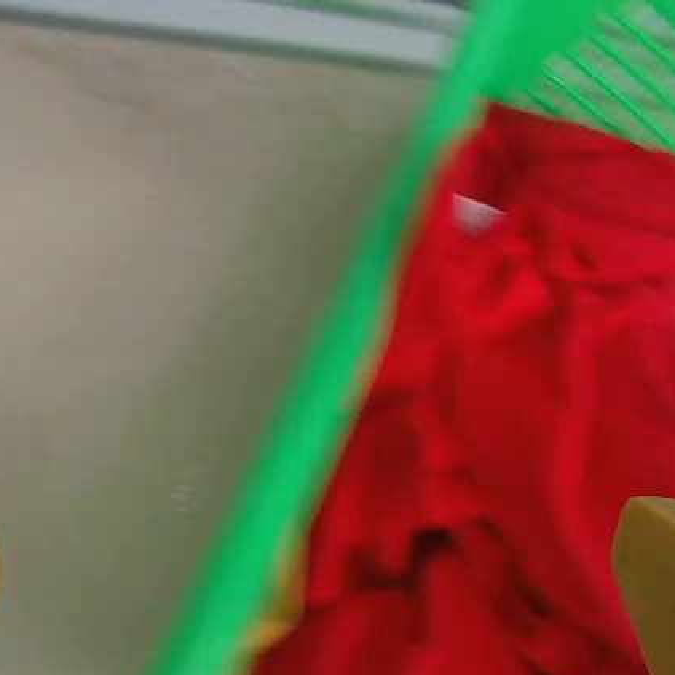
The answer for where the red fabric at (551, 385) is vertically in the image relative to the green basket at (597, 27) is down.
the depth move for the green basket at (597, 27) to reach the red fabric at (551, 385), relative to the camera, is closer
Horizontal side of the red fabric at (551, 385) where the fingertips appear: left
